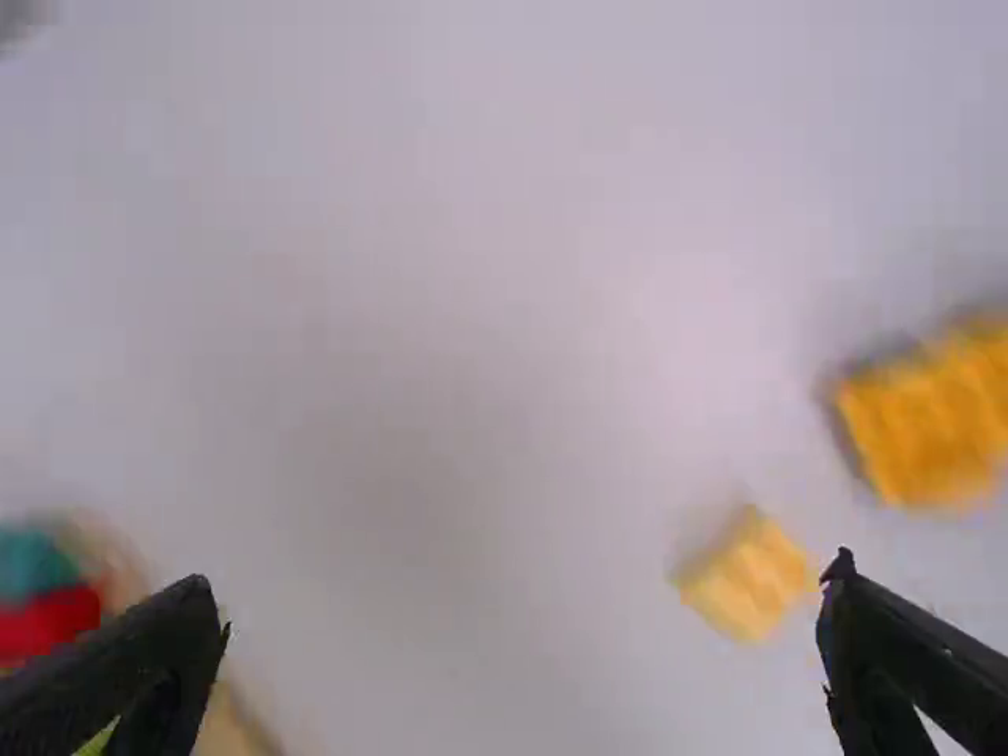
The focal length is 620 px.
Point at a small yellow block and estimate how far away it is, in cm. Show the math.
Location: (747, 581)
Edge pixels: (708, 621), (786, 538)
Apparent span = √((786 − 708)² + (621 − 538)²) = 114 px
True span ≈ 4.9 cm
Depth = focal length × true span / apparent span = 620 × 4.9 / 114 = 26.6 cm
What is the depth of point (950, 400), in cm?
25.0
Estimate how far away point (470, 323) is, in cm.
27.2
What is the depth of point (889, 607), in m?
0.078
